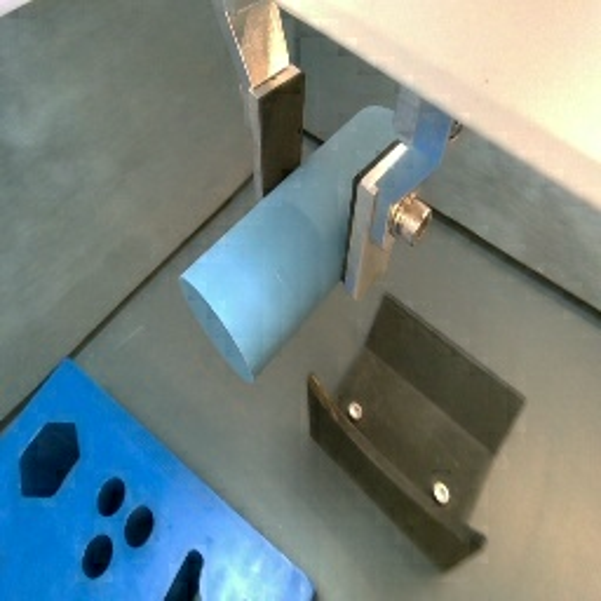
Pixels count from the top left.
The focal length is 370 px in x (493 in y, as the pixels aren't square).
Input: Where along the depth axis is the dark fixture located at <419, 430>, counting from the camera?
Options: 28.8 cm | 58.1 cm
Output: 28.8 cm
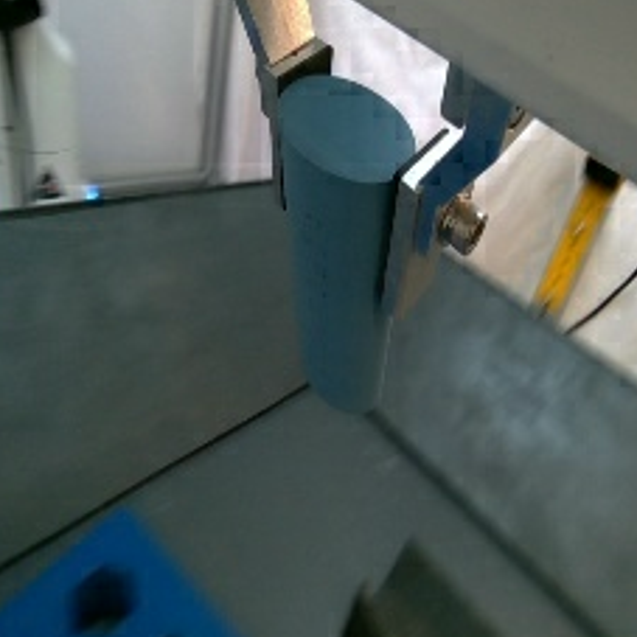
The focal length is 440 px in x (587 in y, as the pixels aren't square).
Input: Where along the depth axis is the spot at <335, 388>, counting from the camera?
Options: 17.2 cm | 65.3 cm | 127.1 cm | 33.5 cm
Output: 17.2 cm
